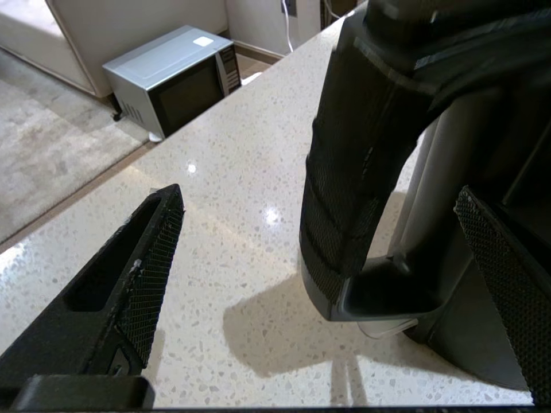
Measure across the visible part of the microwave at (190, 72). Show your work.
Actual span ≈ 54.6 cm
Edge pixels: (121, 107), (234, 51)
Span in the image = √((234 − 121)² + (107 − 51)²) = 126 px
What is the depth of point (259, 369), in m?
0.205
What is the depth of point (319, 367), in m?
0.203
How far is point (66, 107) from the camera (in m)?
1.800
